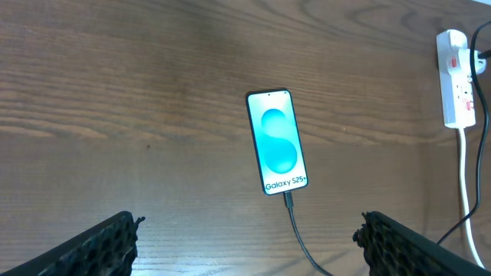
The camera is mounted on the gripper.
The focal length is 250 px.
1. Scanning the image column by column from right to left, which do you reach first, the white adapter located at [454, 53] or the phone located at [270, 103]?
The white adapter
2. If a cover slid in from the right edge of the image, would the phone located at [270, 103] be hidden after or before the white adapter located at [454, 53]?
After
